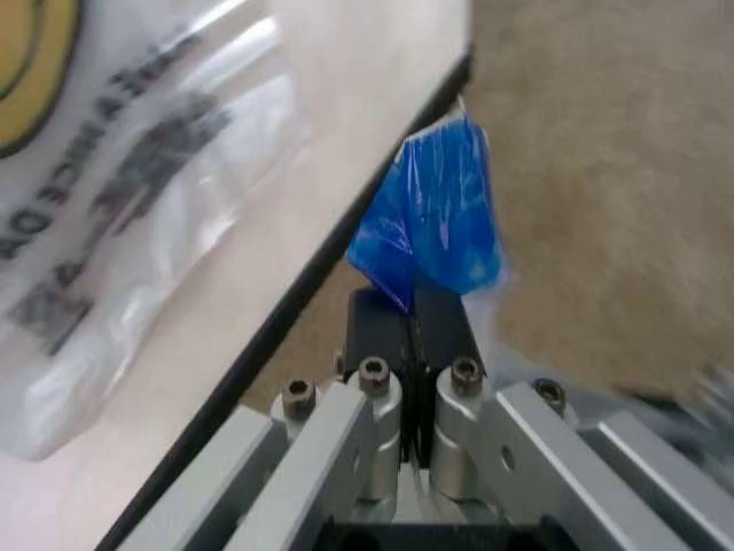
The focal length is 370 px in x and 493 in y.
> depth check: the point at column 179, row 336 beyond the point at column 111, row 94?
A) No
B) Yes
B
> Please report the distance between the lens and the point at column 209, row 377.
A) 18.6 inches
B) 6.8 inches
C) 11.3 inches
A
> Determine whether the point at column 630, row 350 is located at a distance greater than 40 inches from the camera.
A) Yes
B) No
B
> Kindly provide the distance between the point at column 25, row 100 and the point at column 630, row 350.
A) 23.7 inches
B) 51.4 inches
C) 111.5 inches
A
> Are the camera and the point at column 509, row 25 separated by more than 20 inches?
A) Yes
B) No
A
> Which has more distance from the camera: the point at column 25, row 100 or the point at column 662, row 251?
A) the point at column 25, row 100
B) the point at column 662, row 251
B
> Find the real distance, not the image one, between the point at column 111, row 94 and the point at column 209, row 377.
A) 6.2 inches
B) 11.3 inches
B
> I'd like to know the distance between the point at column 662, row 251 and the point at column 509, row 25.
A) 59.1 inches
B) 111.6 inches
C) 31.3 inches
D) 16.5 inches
D
